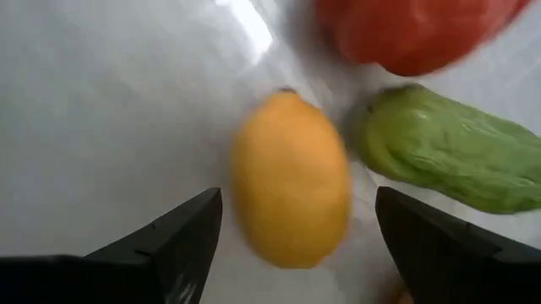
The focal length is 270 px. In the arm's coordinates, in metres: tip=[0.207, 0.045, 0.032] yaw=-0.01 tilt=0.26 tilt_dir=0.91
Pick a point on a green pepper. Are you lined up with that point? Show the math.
Green pepper: at (447, 160)
Spot straight below the gripper: (300, 201)
Gap right in the picture ~ 0.067 m
Gap up in the picture ~ 0.015 m
Picture right, in the arm's axes = (cos(yaw), sin(yaw)) = (cos(-0.01), sin(-0.01)) = (1.000, -0.010)
Picture up, in the arm's axes = (-sin(yaw), cos(yaw)) = (0.010, 1.000)
Move = gap right * picture right + gap up * picture up = 0.067 * (1.000, -0.010) + 0.015 * (0.010, 1.000) = (0.067, 0.014) m
Target = tip + move = (0.207, 0.045) + (0.067, 0.014) = (0.274, 0.059) m
Length of the move = sqrt(0.067**2 + 0.014**2) = 0.068 m
Lined up (within 0.02 m)? 0.068 >= 0.02, so no
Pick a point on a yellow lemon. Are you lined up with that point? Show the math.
Yellow lemon: at (290, 190)
Spot straight below the gripper: (300, 201)
Gap right in the picture ~ -0.005 m
Gap up in the picture ~ 0.006 m
Picture right, in the arm's axes = (cos(yaw), sin(yaw)) = (cos(-0.01), sin(-0.01)) = (1.000, -0.010)
Picture up, in the arm's axes = (-sin(yaw), cos(yaw)) = (0.010, 1.000)
Move = gap right * picture right + gap up * picture up = -0.005 * (1.000, -0.010) + 0.006 * (0.010, 1.000) = (-0.005, 0.006) m
Target = tip + move = (0.207, 0.045) + (-0.005, 0.006) = (0.202, 0.051) m
Length of the move = sqrt((-0.005)**2 + 0.006**2) = 0.008 m
Lined up (within 0.02 m)? 0.008 < 0.02, so yes
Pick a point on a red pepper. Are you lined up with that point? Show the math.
Red pepper: at (415, 30)
Spot straight below the gripper: (300, 201)
Gap right in the picture ~ 0.040 m
Gap up in the picture ~ 0.065 m
Picture right, in the arm's axes = (cos(yaw), sin(yaw)) = (cos(-0.01), sin(-0.01)) = (1.000, -0.010)
Picture up, in the arm's axes = (-sin(yaw), cos(yaw)) = (0.010, 1.000)
Move = gap right * picture right + gap up * picture up = 0.040 * (1.000, -0.010) + 0.065 * (0.010, 1.000) = (0.041, 0.065) m
Target = tip + move = (0.207, 0.045) + (0.041, 0.065) = (0.248, 0.110) m
Length of the move = sqrt(0.041**2 + 0.065**2) = 0.077 m
Lined up (within 0.02 m)? 0.077 >= 0.02, so no
